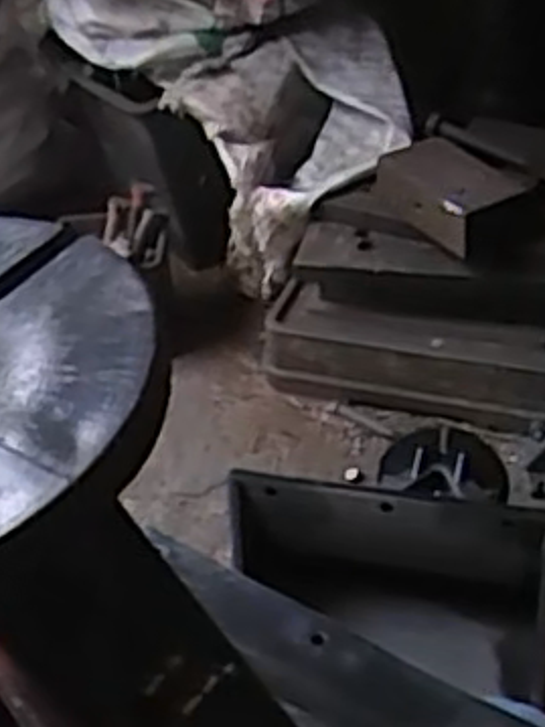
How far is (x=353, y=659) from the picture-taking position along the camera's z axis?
0.439 m

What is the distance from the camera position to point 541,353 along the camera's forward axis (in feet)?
3.949

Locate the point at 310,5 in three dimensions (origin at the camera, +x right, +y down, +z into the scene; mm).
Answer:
(46, -412, 1390)

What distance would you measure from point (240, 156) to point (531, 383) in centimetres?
41.4

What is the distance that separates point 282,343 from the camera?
4.128 ft

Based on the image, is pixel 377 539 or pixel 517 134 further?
pixel 517 134

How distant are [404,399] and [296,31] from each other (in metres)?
0.456

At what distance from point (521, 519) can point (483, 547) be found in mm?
40

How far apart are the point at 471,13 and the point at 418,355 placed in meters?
0.630

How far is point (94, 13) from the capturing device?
1354 mm

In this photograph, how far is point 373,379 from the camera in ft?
4.072

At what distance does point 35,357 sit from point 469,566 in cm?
66.6

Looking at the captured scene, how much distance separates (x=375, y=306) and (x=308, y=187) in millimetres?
166

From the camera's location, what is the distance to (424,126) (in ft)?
4.298

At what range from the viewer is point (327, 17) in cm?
140.3

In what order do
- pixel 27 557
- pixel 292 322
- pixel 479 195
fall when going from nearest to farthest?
pixel 27 557, pixel 479 195, pixel 292 322

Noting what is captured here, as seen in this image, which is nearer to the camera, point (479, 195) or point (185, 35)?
point (479, 195)

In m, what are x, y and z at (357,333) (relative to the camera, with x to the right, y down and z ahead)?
(0.093, -0.032, 1.276)

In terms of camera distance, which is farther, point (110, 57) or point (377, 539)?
point (110, 57)

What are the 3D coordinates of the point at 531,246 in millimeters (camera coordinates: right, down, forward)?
(265, -119, 1204)

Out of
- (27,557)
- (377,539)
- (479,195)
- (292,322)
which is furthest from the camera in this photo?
(292,322)

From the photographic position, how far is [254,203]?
1318 mm

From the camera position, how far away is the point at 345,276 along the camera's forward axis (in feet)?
4.077
